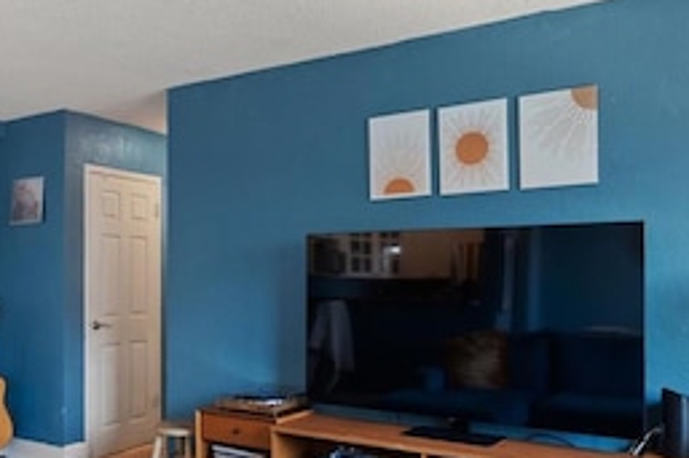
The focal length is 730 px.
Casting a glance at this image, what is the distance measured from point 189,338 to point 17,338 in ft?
4.85

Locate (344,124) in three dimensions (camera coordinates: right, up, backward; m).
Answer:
(-0.03, 0.51, -3.74)

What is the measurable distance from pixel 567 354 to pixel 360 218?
119cm

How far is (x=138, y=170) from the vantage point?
205 inches

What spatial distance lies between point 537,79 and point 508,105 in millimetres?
153

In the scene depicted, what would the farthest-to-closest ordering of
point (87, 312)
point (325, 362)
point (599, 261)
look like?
point (87, 312) > point (325, 362) > point (599, 261)

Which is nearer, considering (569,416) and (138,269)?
(569,416)

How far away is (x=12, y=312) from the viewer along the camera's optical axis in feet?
15.4

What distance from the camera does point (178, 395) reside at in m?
4.12

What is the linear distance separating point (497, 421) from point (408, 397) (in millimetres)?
368

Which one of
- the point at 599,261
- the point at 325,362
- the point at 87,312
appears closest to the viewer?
the point at 599,261

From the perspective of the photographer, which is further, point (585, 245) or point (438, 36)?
point (438, 36)

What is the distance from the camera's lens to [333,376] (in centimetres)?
338

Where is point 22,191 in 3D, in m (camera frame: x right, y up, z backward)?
(-2.22, 0.26, -4.72)

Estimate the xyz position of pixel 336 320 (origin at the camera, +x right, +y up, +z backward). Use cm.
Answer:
(-6, -43, -338)

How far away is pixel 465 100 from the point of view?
347 centimetres

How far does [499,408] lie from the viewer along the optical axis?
3020 mm

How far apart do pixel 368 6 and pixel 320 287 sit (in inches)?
49.3

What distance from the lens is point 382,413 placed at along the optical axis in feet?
11.3

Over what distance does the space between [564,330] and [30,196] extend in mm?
3466

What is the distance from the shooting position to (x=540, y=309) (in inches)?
117

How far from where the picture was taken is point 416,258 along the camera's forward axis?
3216mm
